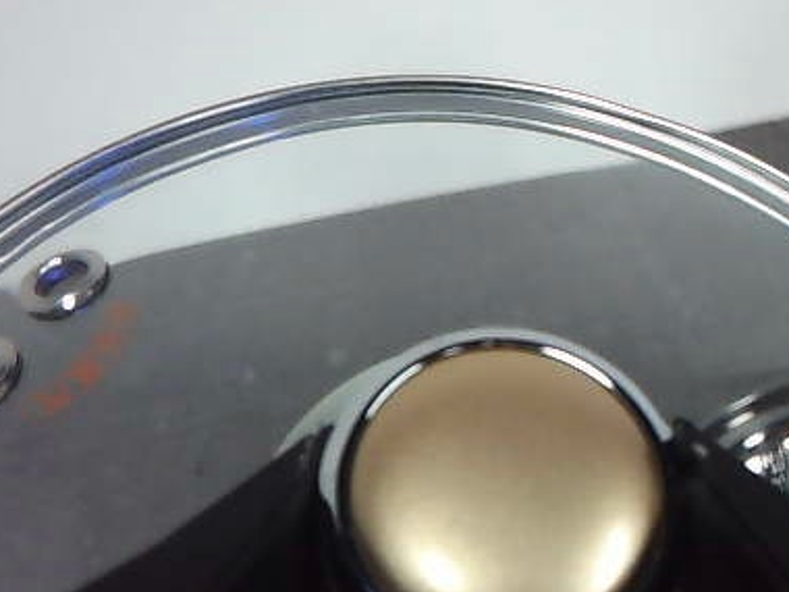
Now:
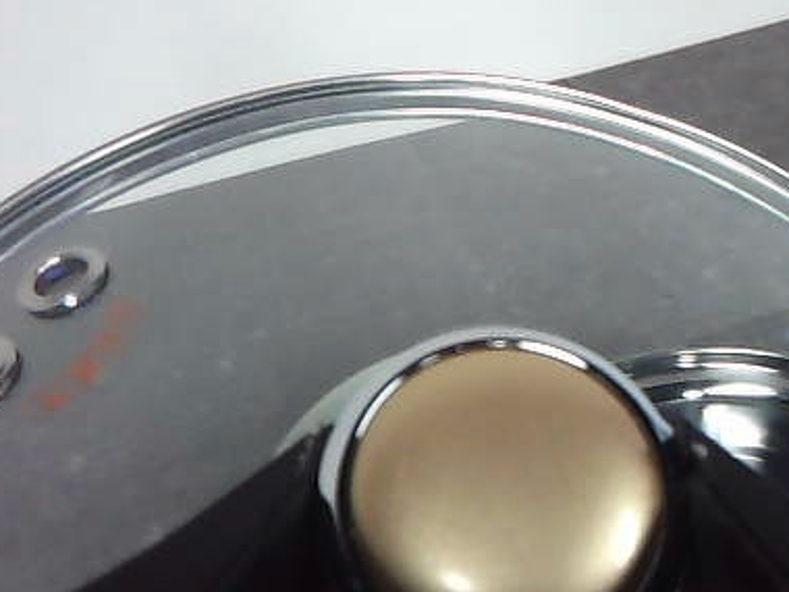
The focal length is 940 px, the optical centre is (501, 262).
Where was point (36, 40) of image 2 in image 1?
[300, 65]
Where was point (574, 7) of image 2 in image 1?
[785, 50]
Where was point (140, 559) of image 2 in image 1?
on the gripper
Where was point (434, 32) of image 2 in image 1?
[648, 69]
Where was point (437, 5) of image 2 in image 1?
[652, 44]
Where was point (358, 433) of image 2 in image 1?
moved
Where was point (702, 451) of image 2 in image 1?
on the gripper
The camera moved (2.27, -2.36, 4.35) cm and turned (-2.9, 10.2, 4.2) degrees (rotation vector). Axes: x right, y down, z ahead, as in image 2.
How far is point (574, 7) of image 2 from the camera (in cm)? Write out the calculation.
Match in image 1: (785, 50)
Lens distortion: small
With the camera's turn undone = (785, 50) rotated by (2.9, -10.2, -4.2) degrees = (595, -6)
Disparity in x = 595 - 574 = 21 px
Pixels from centre = 595 - 501 = 94 px
Depth = (focal length * move right - pixels from centre * move ahead) / disparity = (940 * 2.27 - 94 * 4.35) / 21 = (2133.8 - 408.9) / 21 = 1724.9 / 21 = 82.1 cm
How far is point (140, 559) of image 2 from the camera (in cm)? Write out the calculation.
Match in image 1: it moves with the camera, so can't triangulate
Depth ~ 9.2 cm
